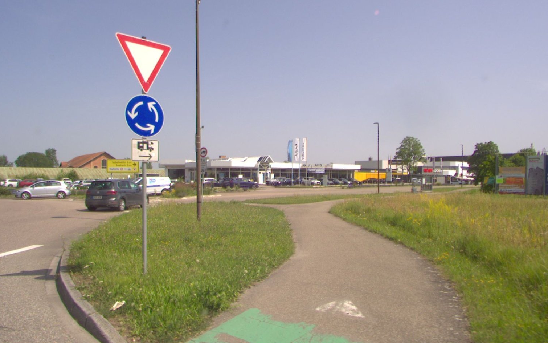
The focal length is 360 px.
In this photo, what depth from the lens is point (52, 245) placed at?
7.83 meters

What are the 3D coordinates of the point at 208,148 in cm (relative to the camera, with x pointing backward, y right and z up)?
(-2372, -443, 144)

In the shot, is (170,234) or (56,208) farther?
(56,208)

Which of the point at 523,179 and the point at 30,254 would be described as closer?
the point at 30,254

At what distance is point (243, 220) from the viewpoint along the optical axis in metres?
12.2

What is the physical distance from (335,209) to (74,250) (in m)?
13.4

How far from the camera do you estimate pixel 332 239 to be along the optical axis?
380 inches

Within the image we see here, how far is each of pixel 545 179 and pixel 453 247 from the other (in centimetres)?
3409

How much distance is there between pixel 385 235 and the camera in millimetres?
10212

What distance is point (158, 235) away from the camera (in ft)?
25.3

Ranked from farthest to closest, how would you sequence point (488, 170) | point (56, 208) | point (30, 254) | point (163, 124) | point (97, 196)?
1. point (488, 170)
2. point (56, 208)
3. point (97, 196)
4. point (30, 254)
5. point (163, 124)

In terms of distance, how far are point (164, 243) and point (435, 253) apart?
5.70 metres

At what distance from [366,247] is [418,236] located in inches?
63.2

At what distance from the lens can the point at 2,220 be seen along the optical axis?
11814 millimetres

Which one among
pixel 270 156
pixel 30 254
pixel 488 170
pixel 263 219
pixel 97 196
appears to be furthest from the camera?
pixel 270 156

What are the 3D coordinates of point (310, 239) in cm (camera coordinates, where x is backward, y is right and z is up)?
(-965, 97, -178)

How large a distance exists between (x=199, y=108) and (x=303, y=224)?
17.6 ft

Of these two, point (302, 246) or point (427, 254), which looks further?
point (302, 246)

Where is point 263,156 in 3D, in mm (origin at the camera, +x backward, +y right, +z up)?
(-74820, -2209, 3002)

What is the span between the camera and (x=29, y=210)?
16.0m

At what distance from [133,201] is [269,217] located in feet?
27.1

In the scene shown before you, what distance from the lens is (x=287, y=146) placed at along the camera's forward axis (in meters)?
61.4

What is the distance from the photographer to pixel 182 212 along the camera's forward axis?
13383 mm
